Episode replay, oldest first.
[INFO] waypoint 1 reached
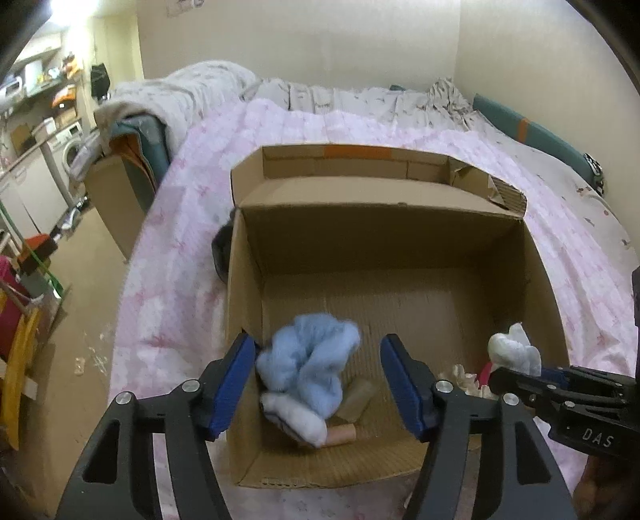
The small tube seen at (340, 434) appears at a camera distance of seventeen centimetres.
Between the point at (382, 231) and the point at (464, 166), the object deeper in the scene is the point at (464, 166).
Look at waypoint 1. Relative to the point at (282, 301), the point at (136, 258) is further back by five centimetres.
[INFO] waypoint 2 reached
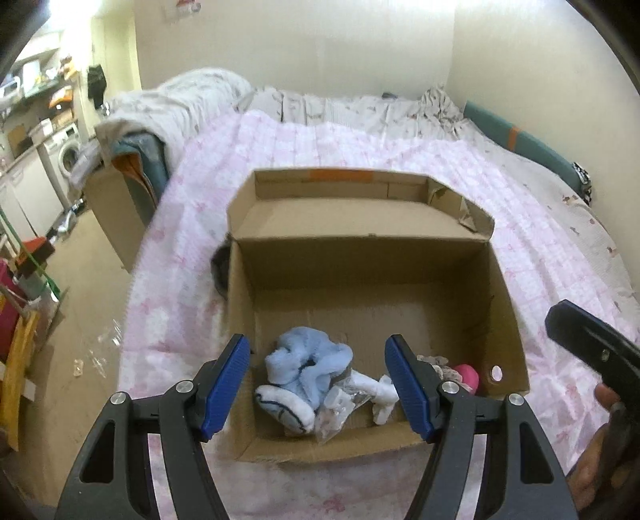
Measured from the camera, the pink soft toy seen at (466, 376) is twenty-two centimetres away.
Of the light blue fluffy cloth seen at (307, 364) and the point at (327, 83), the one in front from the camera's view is the light blue fluffy cloth seen at (307, 364).
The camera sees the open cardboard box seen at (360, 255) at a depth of twenty-four centimetres.
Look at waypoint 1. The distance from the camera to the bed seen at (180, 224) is thirty-one centimetres.
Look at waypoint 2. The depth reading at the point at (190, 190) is forty-one centimetres.
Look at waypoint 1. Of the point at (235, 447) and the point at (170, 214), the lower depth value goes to the point at (235, 447).
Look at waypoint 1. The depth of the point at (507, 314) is twenty-two centimetres.
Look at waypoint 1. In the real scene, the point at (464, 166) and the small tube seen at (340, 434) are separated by thirty-seven centimetres, point to point.
